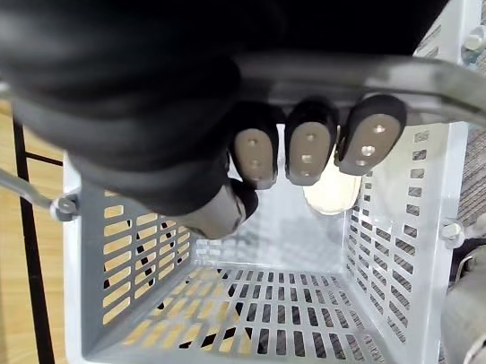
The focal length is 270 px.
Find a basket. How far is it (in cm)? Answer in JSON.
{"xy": [309, 303], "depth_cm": 30.0}
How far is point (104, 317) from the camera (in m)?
0.229
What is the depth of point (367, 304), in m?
0.284
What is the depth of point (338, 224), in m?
0.377
